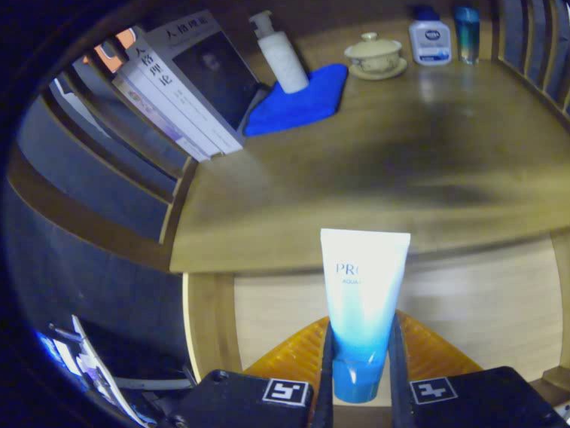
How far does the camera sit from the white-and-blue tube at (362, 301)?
Depth: 10.2cm.
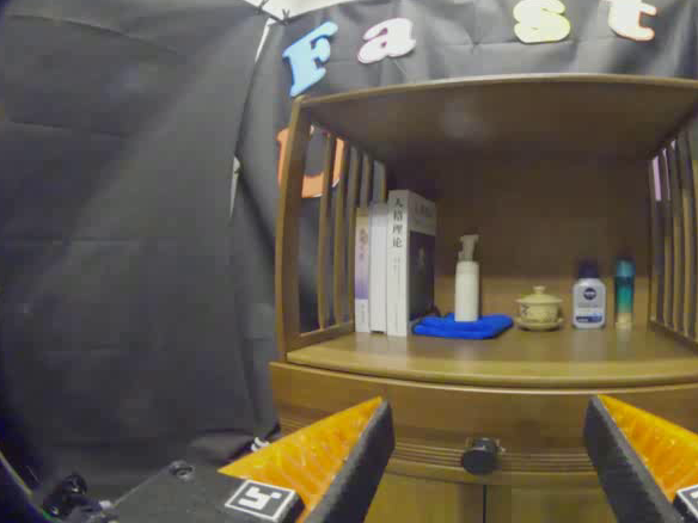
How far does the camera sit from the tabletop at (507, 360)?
Depth: 42.5cm.
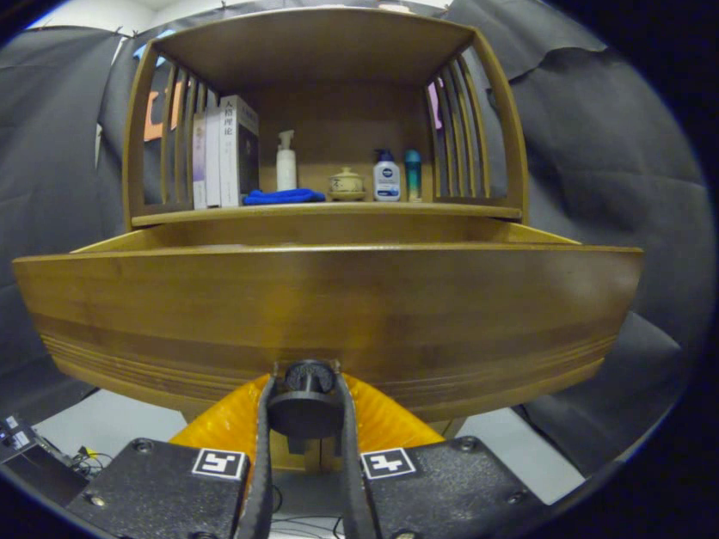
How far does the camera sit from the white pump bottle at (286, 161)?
Depth: 54.7cm.
